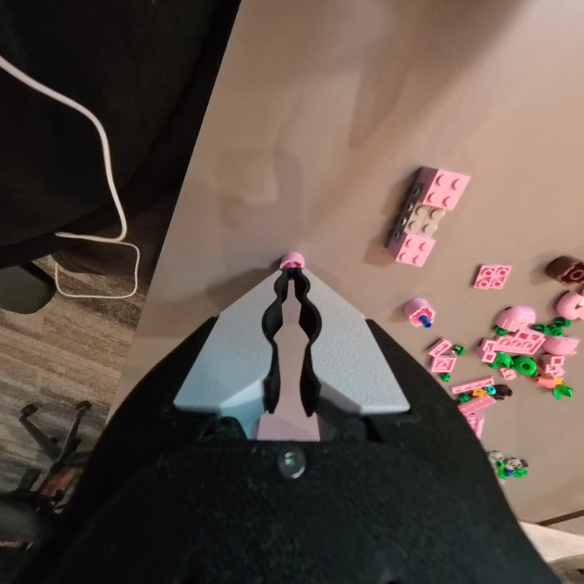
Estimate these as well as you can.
Query: how far between pixel x=419, y=322 and pixel x=154, y=287
Measure in inches. Use a full sentence.
Result: As the crow flies, pixel x=419, y=322 to pixel x=154, y=287 is 7.6 inches.
Query: If I'm looking through this camera, how far away is pixel x=423, y=269 (inches)? Use a full sentence.
Result: Pixel x=423, y=269 sits 6.4 inches from the camera.
Query: Estimate the real-world distance between pixel x=346, y=60 and pixel x=356, y=268. Measure in inches. Use a full sentence.
Result: distance from pixel x=346, y=60 to pixel x=356, y=268 is roughly 4.2 inches
